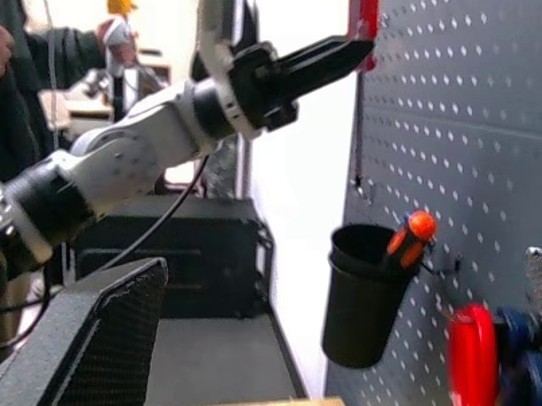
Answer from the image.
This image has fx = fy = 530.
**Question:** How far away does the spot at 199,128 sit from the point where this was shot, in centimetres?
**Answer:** roughly 41.4 centimetres

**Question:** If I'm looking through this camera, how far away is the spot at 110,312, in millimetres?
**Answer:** roughly 76 millimetres

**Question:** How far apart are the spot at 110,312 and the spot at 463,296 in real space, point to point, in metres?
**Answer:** roughly 0.413 metres

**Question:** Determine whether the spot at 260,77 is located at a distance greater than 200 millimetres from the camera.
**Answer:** yes

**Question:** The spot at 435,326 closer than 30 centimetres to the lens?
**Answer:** no

